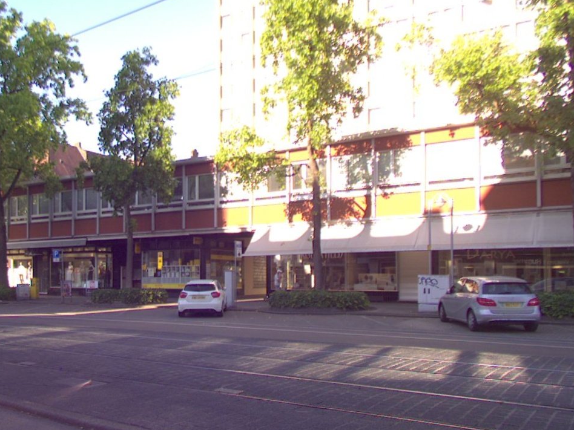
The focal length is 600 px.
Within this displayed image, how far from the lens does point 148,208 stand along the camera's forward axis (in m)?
36.3

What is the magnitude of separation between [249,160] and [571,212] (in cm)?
1275

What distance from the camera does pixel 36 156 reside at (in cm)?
3570

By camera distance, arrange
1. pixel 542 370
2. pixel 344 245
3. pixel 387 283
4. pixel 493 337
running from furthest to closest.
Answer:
pixel 387 283, pixel 344 245, pixel 493 337, pixel 542 370

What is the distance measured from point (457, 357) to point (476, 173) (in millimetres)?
18265

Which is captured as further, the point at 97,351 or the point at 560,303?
the point at 560,303

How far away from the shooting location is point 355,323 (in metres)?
21.1

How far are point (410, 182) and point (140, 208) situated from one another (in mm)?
16109

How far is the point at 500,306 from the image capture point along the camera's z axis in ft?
59.7

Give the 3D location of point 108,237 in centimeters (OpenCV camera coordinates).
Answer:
(-1134, 132, 3718)

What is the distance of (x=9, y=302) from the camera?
109 feet

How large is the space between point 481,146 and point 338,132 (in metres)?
6.11

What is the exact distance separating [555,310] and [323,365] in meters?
14.0

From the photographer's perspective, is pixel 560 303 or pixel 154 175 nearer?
pixel 560 303

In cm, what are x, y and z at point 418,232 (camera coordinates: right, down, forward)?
(569, 82, 2845)

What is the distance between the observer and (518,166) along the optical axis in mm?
32912

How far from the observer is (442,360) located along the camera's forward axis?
10558mm

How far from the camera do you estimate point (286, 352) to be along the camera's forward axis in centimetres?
1076

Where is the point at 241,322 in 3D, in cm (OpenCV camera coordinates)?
(-169, 383, 2213)

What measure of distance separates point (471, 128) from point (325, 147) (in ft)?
21.8

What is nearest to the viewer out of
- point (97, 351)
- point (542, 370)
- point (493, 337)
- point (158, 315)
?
point (542, 370)

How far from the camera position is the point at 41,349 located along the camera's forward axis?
34.8 ft

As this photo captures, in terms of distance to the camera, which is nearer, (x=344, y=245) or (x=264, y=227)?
(x=344, y=245)
